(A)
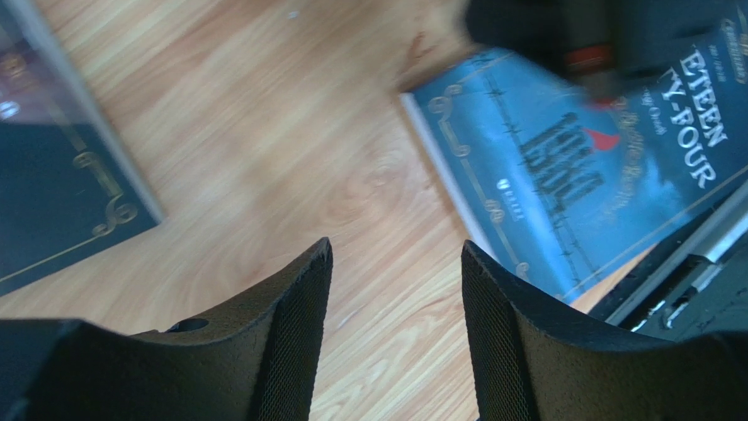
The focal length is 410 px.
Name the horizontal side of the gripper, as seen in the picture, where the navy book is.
right
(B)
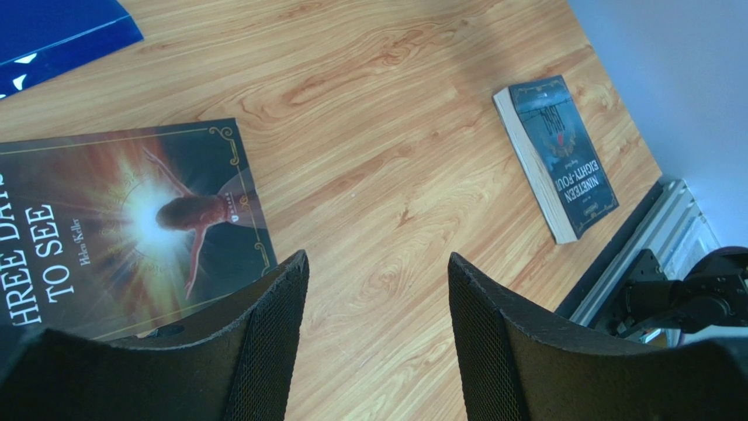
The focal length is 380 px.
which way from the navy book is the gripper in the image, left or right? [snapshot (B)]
left
